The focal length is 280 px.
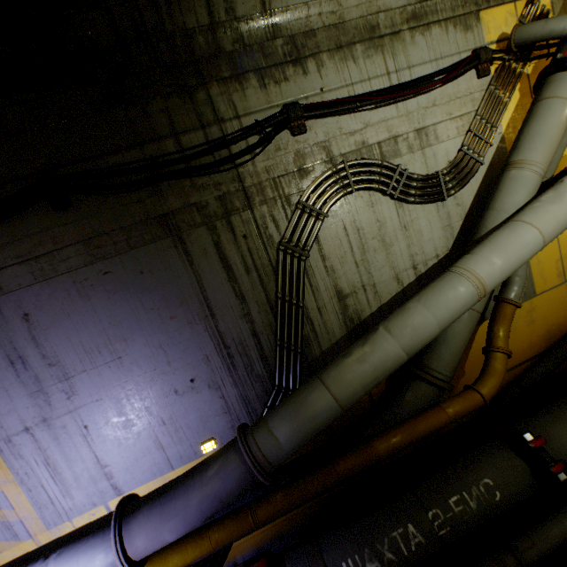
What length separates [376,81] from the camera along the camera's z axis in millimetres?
3906

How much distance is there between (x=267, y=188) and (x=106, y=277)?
231cm

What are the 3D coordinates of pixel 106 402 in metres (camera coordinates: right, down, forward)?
(-2.26, 1.52, 3.62)

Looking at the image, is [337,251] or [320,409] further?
[337,251]

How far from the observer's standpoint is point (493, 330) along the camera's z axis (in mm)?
3900

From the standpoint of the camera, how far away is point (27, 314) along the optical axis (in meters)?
3.33

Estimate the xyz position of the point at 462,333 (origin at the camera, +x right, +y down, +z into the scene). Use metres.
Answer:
(2.36, 0.66, 3.75)

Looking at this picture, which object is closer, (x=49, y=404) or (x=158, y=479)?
(x=49, y=404)

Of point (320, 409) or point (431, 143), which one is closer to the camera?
point (320, 409)

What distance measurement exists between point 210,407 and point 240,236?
2362 mm

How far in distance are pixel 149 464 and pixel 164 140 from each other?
165 inches

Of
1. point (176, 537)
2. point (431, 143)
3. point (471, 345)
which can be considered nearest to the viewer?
point (176, 537)

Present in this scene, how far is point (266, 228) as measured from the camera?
3805 millimetres

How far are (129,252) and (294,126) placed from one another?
264 cm

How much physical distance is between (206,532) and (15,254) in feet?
12.2

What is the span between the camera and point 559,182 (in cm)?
355

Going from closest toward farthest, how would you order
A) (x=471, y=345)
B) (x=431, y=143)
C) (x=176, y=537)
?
(x=176, y=537)
(x=431, y=143)
(x=471, y=345)

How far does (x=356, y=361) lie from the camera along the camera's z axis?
3.02 meters

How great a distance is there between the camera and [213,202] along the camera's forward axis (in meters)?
3.63

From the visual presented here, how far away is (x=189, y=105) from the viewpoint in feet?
11.3

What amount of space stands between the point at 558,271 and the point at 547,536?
3.96 m

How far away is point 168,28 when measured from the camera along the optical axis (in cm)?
321

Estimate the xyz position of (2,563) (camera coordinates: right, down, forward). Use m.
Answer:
(-3.53, 3.51, 3.56)
